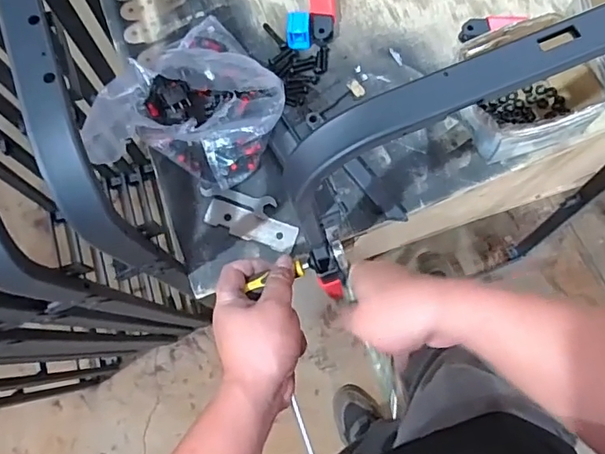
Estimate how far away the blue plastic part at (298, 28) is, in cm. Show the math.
Endpoints: (296, 11), (299, 51)
Real size ≈ 5.4 cm
Size in pixels = √((299 − 296)² + (51 − 11)²) = 40 px
Focal length ≈ 500 px
Depth = focal length × real size ÷ size in pixels = 500 × 5.4 ÷ 40 = 67.5 cm
